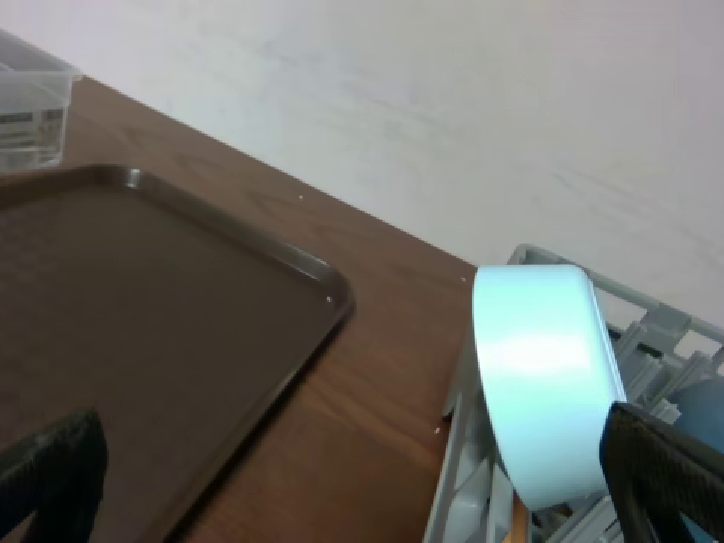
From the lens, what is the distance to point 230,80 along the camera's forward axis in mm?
661

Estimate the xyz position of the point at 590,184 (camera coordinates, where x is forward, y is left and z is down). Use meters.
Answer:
(0.545, -0.254, -0.096)

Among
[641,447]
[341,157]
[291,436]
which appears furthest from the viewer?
[341,157]

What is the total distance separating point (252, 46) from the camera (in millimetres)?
632

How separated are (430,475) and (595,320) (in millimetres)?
170

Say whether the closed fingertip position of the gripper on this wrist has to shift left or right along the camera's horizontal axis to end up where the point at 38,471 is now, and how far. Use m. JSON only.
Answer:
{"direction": "left", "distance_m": 0.048}

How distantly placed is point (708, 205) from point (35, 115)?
2.173ft

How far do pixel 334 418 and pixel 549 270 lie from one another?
0.178 m

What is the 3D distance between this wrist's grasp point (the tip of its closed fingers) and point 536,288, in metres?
0.149

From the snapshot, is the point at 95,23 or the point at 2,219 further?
the point at 95,23

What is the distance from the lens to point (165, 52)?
68.1 cm

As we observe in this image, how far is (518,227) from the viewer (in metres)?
0.589

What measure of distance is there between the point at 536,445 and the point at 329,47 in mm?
541

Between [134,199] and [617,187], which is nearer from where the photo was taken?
[134,199]

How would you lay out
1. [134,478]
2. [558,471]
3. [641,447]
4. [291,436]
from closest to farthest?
[641,447], [558,471], [134,478], [291,436]

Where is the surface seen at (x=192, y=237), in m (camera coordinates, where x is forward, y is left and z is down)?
(0.460, 0.160, -0.032)

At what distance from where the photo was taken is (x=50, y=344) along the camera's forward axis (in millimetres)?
299

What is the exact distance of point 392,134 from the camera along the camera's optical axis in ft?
1.988

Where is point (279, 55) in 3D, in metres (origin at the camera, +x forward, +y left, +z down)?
(0.622, 0.105, -0.277)

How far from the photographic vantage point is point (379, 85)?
590mm

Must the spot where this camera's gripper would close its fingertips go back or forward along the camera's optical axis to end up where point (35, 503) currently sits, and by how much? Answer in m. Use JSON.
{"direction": "back", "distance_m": 0.022}

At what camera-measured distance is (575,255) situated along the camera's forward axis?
0.577m

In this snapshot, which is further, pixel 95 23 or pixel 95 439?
pixel 95 23

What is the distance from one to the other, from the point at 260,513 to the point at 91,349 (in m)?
0.151

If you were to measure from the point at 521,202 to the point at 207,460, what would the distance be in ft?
1.482

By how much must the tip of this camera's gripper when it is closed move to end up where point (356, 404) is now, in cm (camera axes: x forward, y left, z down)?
(25.7, 0.2, 6.1)

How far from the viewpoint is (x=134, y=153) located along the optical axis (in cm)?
57.1
